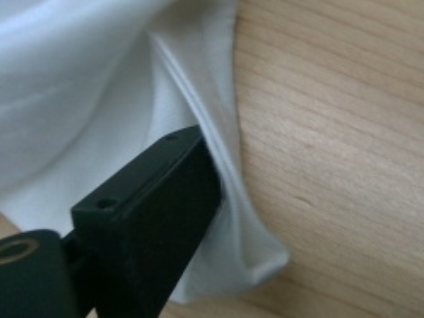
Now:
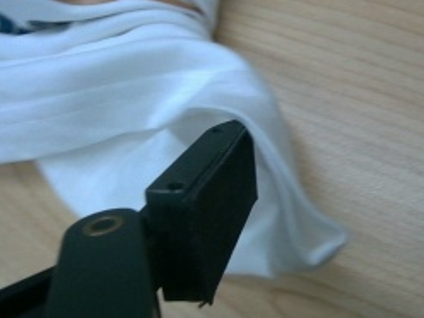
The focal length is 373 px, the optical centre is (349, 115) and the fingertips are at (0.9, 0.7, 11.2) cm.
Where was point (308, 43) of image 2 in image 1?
[355, 27]
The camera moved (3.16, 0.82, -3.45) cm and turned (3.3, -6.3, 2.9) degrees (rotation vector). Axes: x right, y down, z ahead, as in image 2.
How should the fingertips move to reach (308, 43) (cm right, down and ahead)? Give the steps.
Match in image 1: (355, 27)
Lens distortion: small
With the camera's turn undone = (355, 27) rotated by (-3.3, 6.3, -2.9) degrees = (392, 48)
Shift in x = 392 − 308 = 84 px
Pixels from centre = 392 − 349 = 43 px
Depth = (focal length × move right − pixels from centre × move ahead) ÷ shift = (373 × 3.16 − 43 × (-3.45)) ÷ 84 = (1178.68 − (-148.35)) ÷ 84 = 1327.03 ÷ 84 = 15.8 cm
Right of the camera = (x − centre x) × depth ÷ focal length = (308 − 349) × 15.8 ÷ 373 = -1.7 cm
Down from the camera = (y − centre y) × depth ÷ focal length = (43 − 115) × 15.8 ÷ 373 = -3.0 cm
Offset = (right, down, depth) − fingertips = (-1.7, -3.0, 15.8) − (0.9, 0.7, 11.2) = (-2.6, -3.7, 4.6) cm
Between the fingers? no
